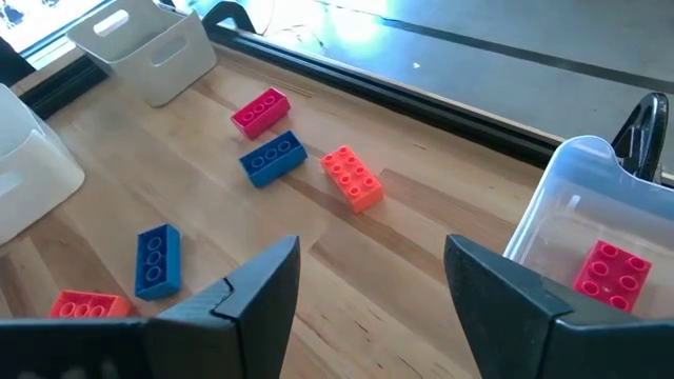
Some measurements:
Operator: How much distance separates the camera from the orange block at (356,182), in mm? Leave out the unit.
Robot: 317
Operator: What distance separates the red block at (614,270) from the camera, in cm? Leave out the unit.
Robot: 22.5
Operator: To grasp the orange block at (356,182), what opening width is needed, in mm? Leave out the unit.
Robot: 31
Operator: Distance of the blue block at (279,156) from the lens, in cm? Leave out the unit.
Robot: 36.3
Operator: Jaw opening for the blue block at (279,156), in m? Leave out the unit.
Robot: 0.039
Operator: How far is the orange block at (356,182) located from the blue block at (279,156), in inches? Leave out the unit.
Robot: 3.8
